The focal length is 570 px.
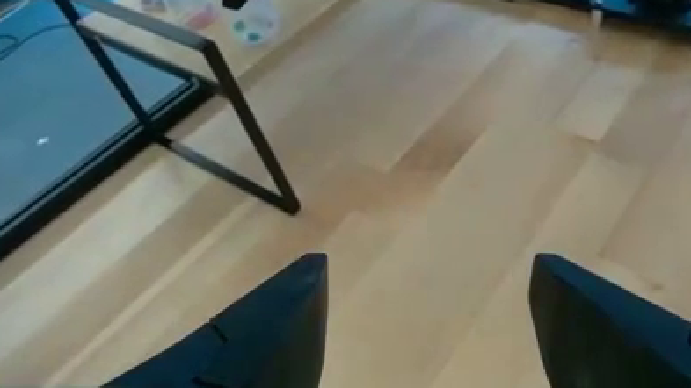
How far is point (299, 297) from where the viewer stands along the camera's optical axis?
0.09 meters

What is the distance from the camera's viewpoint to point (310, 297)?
89 mm

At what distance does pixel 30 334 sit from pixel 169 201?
0.15 m

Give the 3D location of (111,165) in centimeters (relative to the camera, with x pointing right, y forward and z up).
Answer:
(-23.0, 57.4, 2.8)

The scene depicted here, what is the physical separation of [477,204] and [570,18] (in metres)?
0.29

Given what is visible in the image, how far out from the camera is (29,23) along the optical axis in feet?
9.50

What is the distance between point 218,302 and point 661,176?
1.202ft

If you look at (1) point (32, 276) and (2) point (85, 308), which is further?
(1) point (32, 276)

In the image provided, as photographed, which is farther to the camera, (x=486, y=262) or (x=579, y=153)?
(x=579, y=153)

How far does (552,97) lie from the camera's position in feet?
1.74

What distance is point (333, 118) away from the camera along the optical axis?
1.874 feet

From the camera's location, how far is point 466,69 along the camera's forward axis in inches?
23.00

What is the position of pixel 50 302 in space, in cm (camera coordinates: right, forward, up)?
(-24.2, 47.9, -9.0)

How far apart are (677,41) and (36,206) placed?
25.29 inches

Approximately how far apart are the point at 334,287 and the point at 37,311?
247 mm

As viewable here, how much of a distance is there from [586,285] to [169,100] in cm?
57.9

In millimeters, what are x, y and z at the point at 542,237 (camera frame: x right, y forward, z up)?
(151, 427, -34)

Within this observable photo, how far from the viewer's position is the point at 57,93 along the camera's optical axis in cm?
240.0

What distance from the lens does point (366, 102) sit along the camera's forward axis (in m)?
0.58

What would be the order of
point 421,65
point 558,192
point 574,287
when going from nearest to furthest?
point 574,287, point 558,192, point 421,65

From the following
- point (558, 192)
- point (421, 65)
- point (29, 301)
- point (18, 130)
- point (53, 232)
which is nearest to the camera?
point (558, 192)

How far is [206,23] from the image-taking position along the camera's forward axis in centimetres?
44.3

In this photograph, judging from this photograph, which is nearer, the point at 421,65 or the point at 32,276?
the point at 32,276
